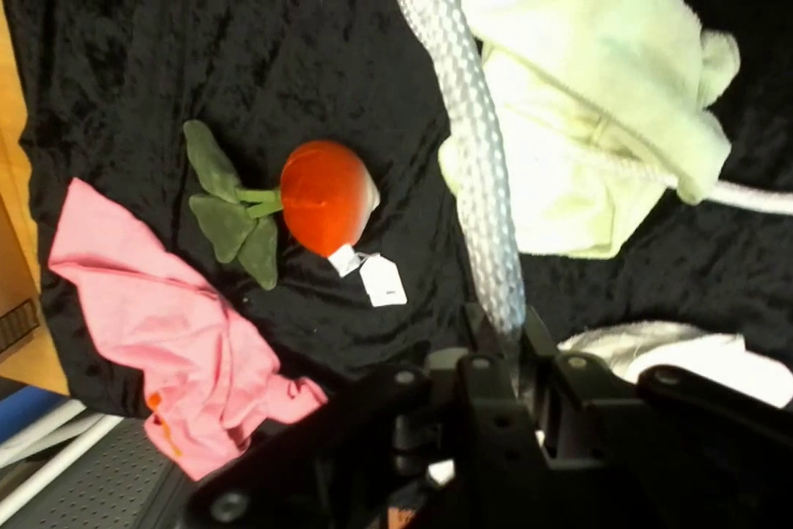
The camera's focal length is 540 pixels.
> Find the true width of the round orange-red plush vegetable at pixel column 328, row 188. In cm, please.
7.1
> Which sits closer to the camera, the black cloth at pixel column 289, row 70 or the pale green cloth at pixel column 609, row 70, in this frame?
pale green cloth
